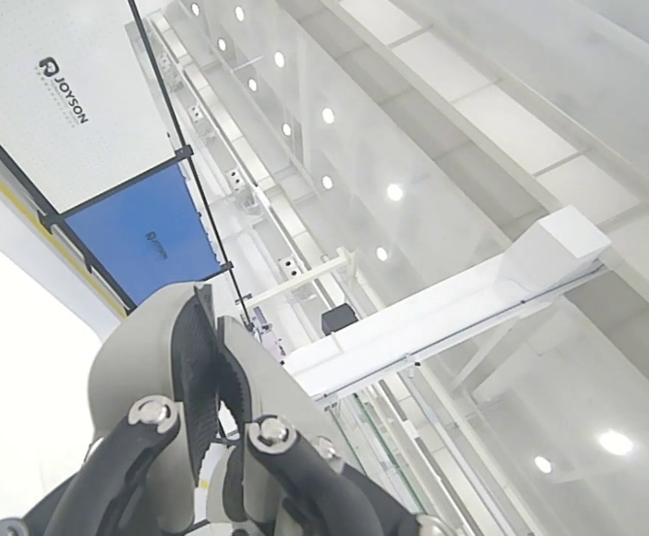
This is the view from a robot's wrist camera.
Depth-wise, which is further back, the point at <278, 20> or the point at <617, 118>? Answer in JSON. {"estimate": "point at <278, 20>"}
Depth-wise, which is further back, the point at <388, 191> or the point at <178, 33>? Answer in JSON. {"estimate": "point at <178, 33>"}
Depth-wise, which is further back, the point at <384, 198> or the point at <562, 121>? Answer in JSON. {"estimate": "point at <384, 198>"}
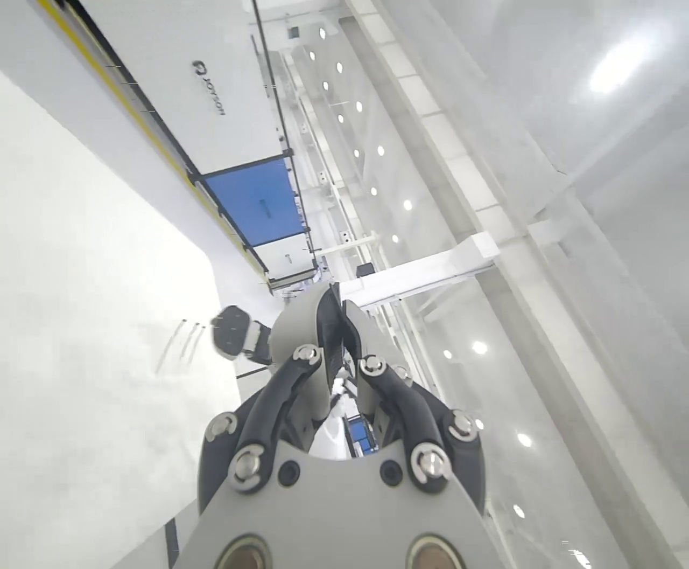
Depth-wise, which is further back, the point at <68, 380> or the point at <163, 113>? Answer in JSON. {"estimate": "point at <163, 113>"}
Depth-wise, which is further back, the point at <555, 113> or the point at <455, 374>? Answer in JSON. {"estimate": "point at <455, 374>"}
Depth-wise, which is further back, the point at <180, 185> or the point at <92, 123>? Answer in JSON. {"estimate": "point at <180, 185>"}
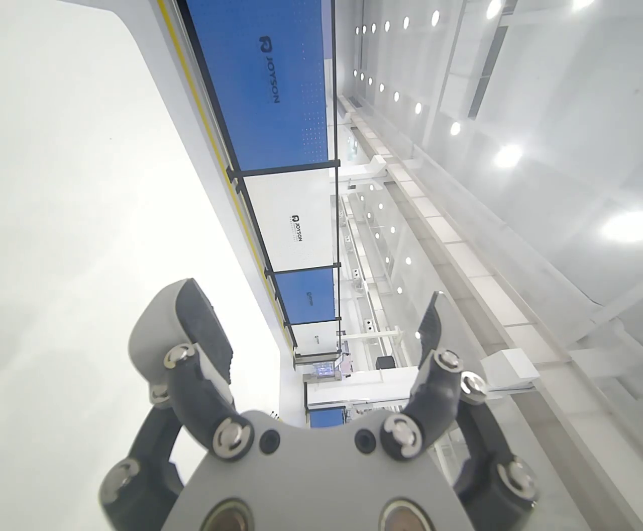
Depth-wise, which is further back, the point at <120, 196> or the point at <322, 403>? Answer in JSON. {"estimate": "point at <322, 403>"}
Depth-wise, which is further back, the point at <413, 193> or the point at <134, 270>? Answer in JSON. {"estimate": "point at <413, 193>"}
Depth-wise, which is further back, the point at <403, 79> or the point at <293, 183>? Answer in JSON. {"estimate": "point at <403, 79>"}
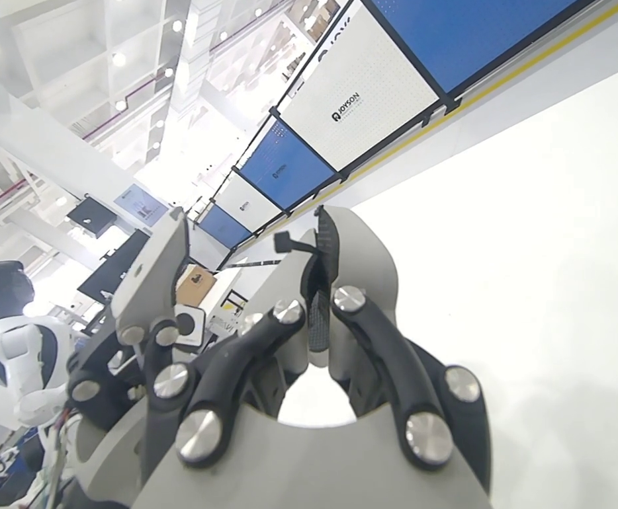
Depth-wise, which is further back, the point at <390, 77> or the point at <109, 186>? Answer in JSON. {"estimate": "point at <109, 186>"}
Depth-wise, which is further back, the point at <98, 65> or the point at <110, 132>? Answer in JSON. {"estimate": "point at <110, 132>"}
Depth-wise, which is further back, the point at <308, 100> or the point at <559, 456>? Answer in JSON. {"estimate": "point at <308, 100>"}
